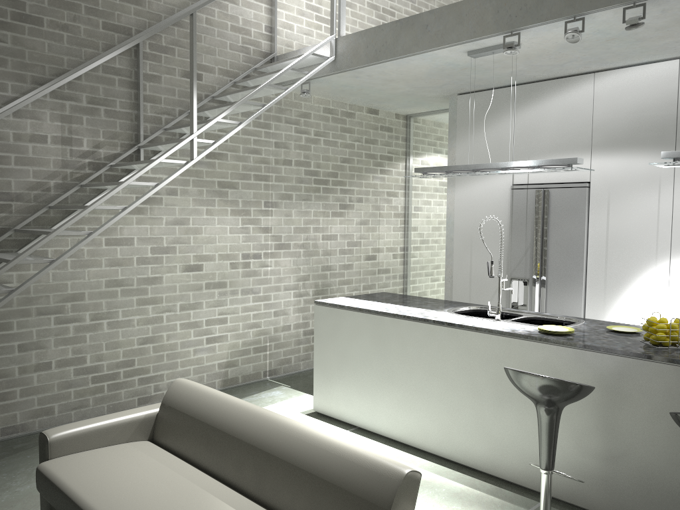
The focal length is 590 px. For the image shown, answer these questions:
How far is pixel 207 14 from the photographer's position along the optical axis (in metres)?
5.41

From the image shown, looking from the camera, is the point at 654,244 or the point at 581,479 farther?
the point at 654,244

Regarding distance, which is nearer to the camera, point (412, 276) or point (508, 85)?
point (508, 85)

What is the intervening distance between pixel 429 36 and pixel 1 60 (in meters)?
3.17

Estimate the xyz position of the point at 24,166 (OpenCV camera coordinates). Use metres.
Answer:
(-2.35, -0.66, 4.40)

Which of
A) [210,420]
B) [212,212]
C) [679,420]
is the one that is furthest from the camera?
[212,212]

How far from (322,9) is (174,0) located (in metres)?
1.80

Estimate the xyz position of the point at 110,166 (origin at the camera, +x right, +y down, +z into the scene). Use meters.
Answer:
(-1.86, -0.72, 4.78)

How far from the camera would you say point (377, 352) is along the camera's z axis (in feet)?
14.9

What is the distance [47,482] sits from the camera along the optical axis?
2.89 m

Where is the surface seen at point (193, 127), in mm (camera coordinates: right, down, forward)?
(-1079, -937, 4341)

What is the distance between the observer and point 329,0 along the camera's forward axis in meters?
6.45

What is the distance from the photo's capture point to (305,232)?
6.39 m

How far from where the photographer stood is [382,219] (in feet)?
23.8

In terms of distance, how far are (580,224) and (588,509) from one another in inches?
104

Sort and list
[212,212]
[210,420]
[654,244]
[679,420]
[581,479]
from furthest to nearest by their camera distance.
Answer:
[212,212] → [654,244] → [581,479] → [210,420] → [679,420]

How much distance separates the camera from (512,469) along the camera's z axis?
12.3 ft

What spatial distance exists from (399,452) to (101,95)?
364cm

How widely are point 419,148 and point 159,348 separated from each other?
3990mm

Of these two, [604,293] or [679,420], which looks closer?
[679,420]

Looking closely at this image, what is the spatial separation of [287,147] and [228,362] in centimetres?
227

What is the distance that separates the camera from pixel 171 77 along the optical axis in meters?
5.19

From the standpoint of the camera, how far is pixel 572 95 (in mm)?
5299
